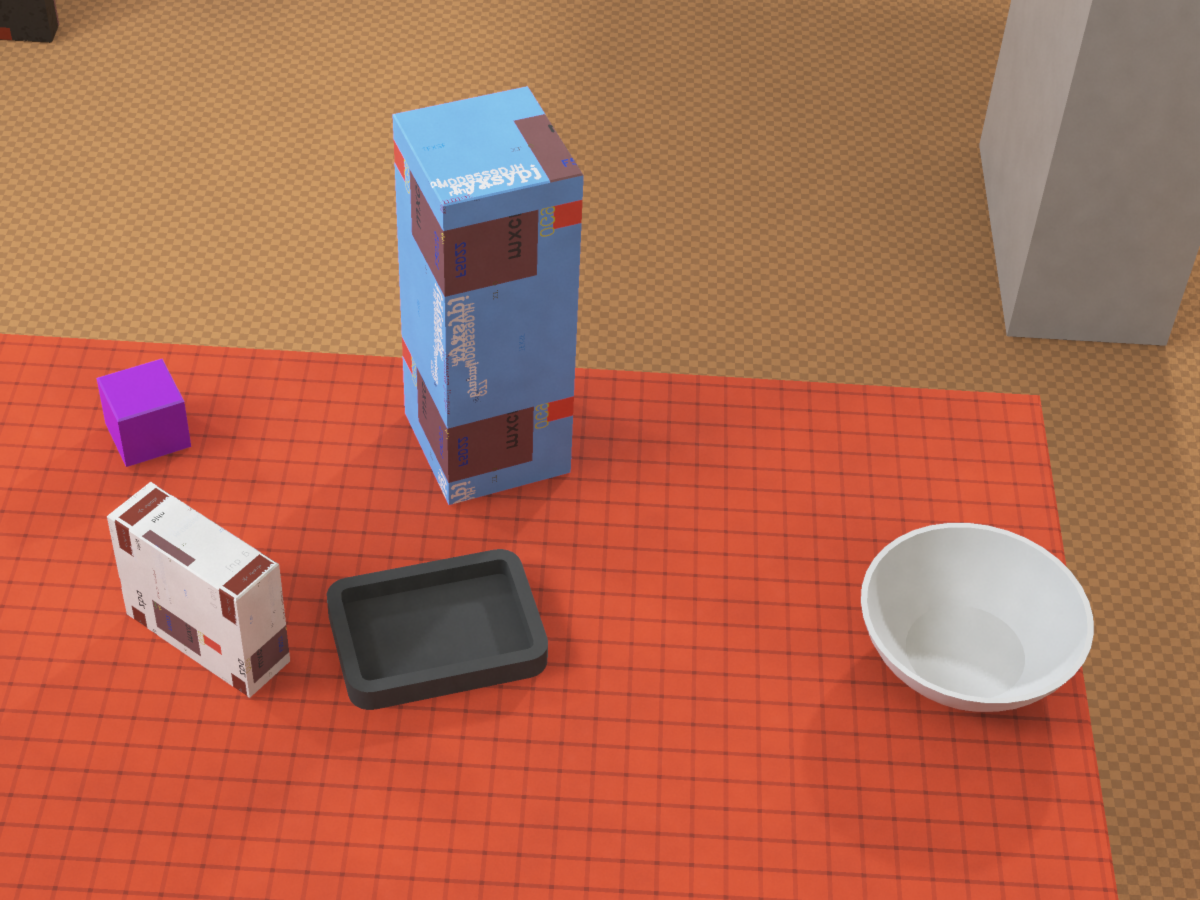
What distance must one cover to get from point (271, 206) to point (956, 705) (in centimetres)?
158.0

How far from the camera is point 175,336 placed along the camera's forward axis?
221.3 cm

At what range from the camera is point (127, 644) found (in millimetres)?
995

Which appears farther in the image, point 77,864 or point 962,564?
point 962,564

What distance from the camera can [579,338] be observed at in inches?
88.09

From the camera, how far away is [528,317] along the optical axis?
39.06 inches

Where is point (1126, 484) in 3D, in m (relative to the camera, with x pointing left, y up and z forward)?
(-0.556, -0.036, 2.115)

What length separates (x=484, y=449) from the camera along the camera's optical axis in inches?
41.24

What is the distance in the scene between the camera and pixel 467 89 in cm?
255.1

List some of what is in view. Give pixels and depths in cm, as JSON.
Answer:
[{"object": "cube", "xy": [144, 412], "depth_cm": 105.7}, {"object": "bowl", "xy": [976, 616], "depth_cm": 102.5}]

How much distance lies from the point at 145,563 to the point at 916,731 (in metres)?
0.382

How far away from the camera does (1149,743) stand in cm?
188.3

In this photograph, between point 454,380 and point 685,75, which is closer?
point 454,380

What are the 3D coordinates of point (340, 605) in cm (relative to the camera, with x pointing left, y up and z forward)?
(13.0, -7.8, 99.9)

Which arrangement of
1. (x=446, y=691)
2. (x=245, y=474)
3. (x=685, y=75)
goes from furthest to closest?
(x=685, y=75)
(x=245, y=474)
(x=446, y=691)

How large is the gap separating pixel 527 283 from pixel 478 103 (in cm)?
9.1

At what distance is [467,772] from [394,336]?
131.8cm

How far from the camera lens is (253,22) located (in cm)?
263.4
